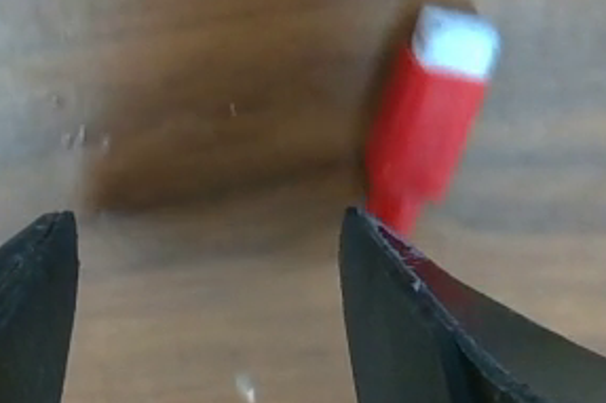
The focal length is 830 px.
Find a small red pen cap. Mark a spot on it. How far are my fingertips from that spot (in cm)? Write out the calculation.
Where the fingertips would meet: pixel (205, 229), depth ≈ 14.9 cm
Small red pen cap: pixel (442, 68), depth ≈ 13.7 cm
Ahead = object depth - fingertip depth = 13.7 - 14.9 = -1.2 cm
Right of the fingertips ≈ 3.9 cm
Down from the fingertips ≈ -2.8 cm
Total distance = √(ahead² + right² + down²) = √((-1.2)² + 3.9² + (-2.8)²) = 4.9 cm
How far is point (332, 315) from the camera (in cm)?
17.0
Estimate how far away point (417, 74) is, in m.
0.139
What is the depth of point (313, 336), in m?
0.173
